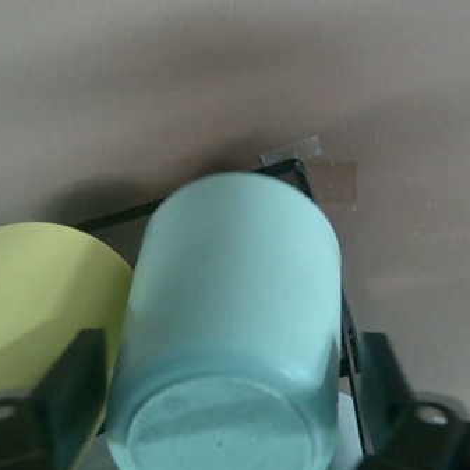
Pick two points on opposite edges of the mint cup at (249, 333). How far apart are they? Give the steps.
Physical span ~ 6.0 cm
Endpoints: (124, 328), (340, 337)
Span in pixels = sqrt((340 - 124)**2 + (337 - 328)**2) = 216 px
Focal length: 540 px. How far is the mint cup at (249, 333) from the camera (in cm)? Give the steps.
Distance = focal length * physical span / span in pixels = 540 * 6.0 / 216 = 15.0 cm
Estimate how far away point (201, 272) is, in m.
0.149
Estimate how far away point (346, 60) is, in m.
0.260
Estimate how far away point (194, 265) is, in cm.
15.2
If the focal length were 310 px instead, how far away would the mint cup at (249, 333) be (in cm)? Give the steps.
Distance = focal length * physical span / span in pixels = 310 * 6.0 / 216 = 8.6 cm
